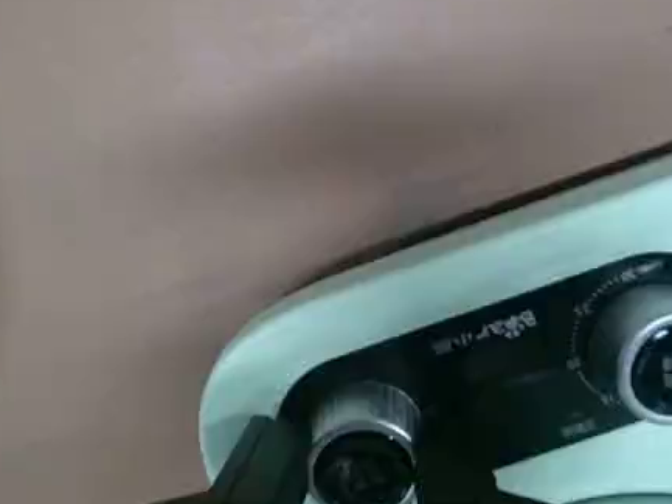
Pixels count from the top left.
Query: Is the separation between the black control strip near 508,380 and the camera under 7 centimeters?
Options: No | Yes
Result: No
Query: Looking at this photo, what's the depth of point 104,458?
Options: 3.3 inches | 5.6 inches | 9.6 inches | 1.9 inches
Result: 9.6 inches
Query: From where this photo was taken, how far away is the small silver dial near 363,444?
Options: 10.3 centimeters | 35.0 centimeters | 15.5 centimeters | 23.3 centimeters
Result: 15.5 centimeters
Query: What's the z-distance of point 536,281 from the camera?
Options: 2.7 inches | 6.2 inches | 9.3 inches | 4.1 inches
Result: 6.2 inches
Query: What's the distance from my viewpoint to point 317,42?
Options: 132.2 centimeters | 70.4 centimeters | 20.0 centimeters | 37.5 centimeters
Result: 20.0 centimeters
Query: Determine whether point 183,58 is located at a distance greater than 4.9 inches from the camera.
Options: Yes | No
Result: Yes
